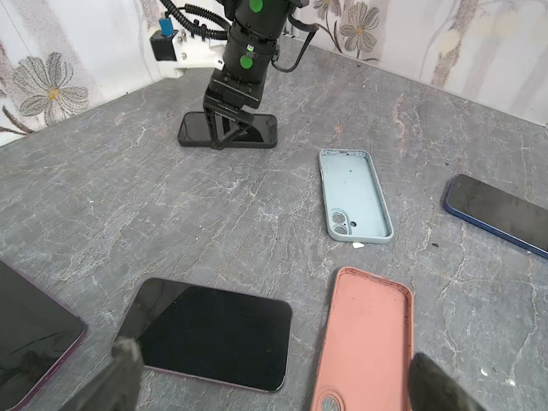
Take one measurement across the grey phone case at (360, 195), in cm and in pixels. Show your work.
Real span ≈ 7.8 cm
Opposite edges: (323, 199), (382, 193)
Span in pixels = √((382 − 323)² + (199 − 193)²) = 59 px
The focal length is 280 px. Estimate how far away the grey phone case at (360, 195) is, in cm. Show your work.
Distance from the camera = focal length × real span ÷ span in pixels = 280 × 7.8 ÷ 59 = 37.0 cm
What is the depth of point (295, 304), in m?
0.274
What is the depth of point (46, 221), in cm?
32.8
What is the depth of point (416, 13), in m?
0.608
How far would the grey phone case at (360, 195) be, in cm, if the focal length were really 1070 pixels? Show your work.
Distance from the camera = focal length × real span ÷ span in pixels = 1070 × 7.8 ÷ 59 = 141.5 cm
